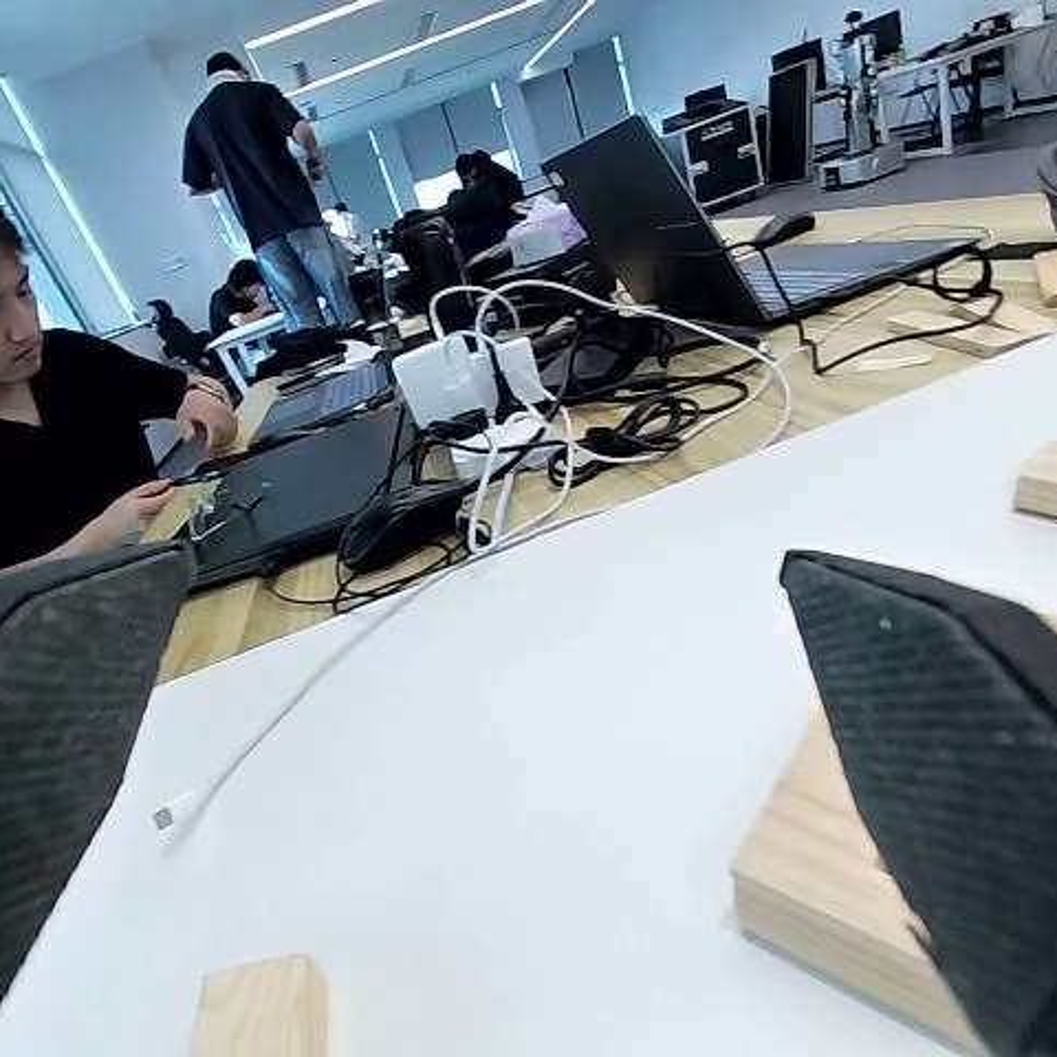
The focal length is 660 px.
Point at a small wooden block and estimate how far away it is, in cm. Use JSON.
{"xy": [263, 1011], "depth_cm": 20.2}
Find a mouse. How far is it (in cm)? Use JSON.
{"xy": [406, 518], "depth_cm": 50.0}
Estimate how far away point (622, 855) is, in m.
0.228
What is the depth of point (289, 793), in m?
0.311
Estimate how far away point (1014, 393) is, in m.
0.404
